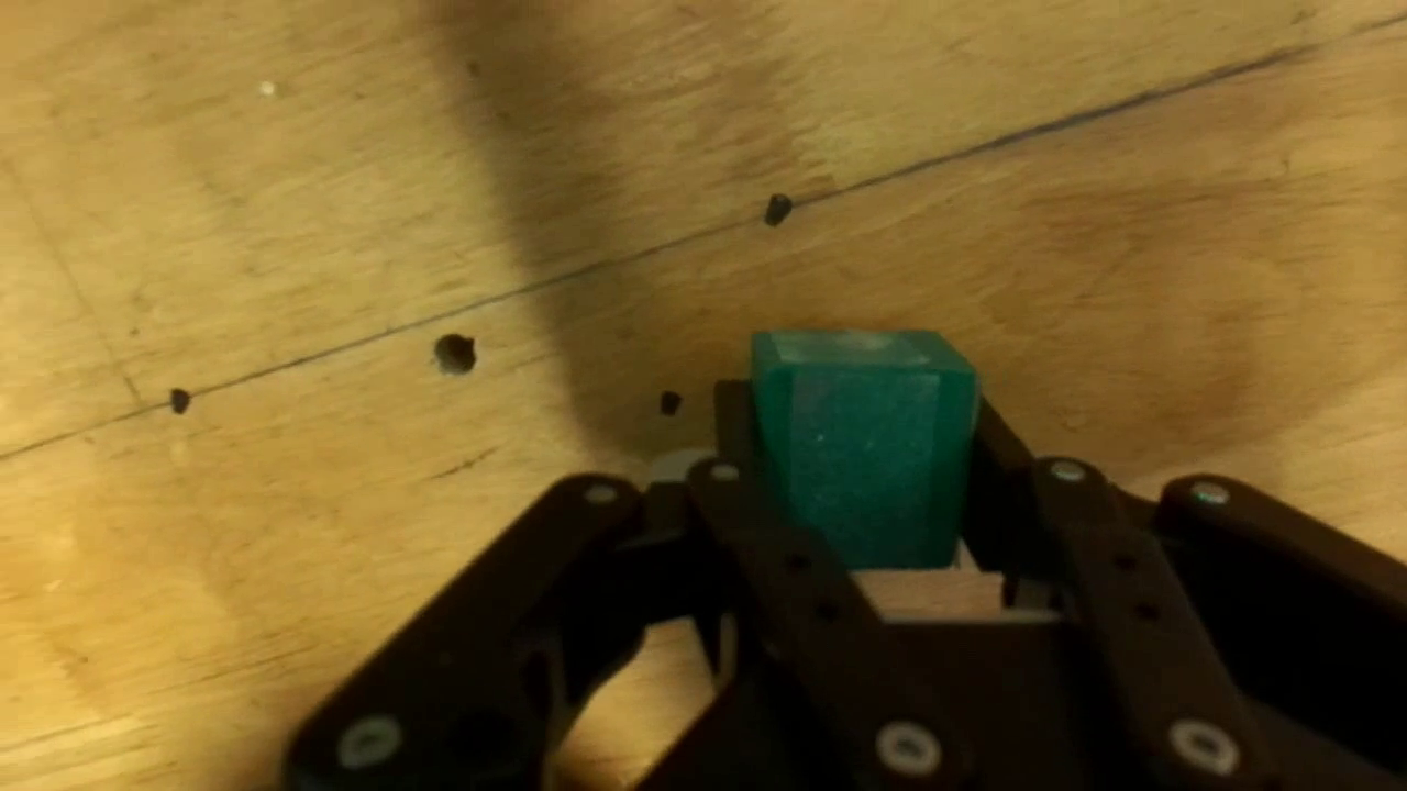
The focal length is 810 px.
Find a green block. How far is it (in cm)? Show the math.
Position in the image: (866, 397)
Edges: (762, 450), (968, 450)
Size in the image = 968 - 762 = 206 px
Actual size ≈ 3.6 cm
Distance = focal length * actual size / size in the image = 810 * 3.6 / 206 = 14.2 cm
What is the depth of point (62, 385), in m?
0.20
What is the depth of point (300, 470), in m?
0.20
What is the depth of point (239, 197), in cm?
17.8
